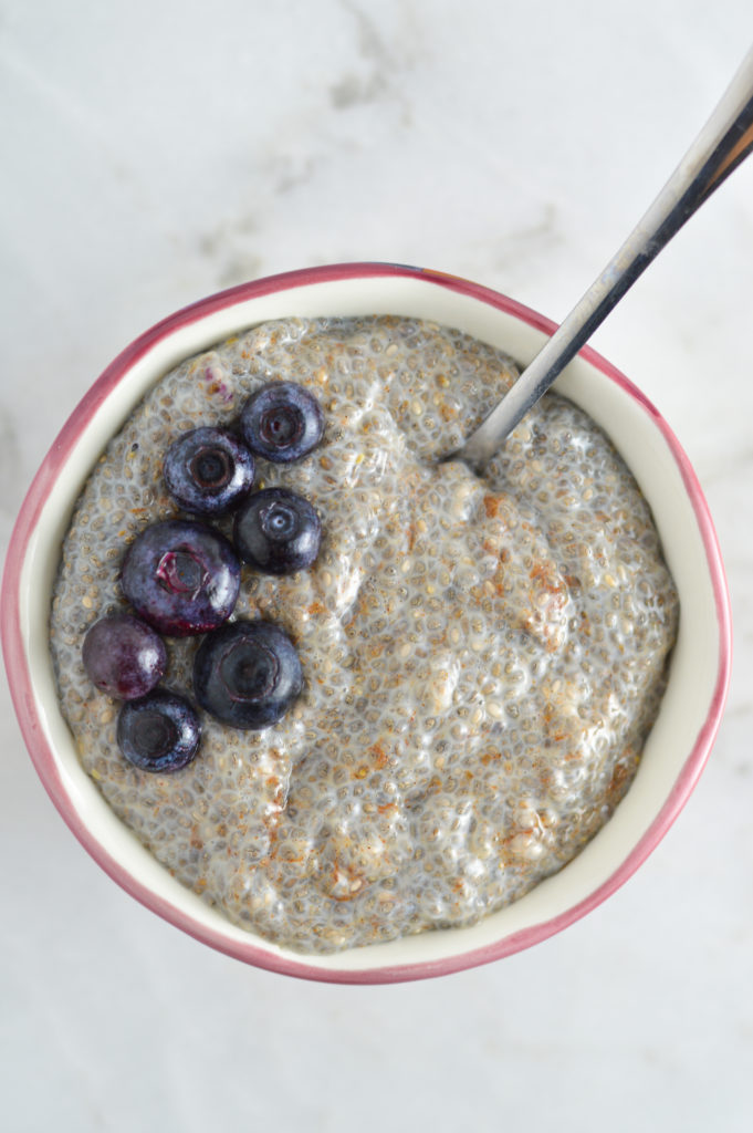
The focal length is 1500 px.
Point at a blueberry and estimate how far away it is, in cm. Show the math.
Position in the image: (181, 577)
Endpoints: (132, 543), (231, 612)
Apparent size = sqrt((231 - 132)^2 + (612 - 543)^2) = 121 px
Real size: about 1.7 cm
Distance = focal length * real size / apparent size = 1500 * 1.7 / 121 = 21.1 cm
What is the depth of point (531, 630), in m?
0.221
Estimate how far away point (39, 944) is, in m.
0.260
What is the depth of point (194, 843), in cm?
22.5
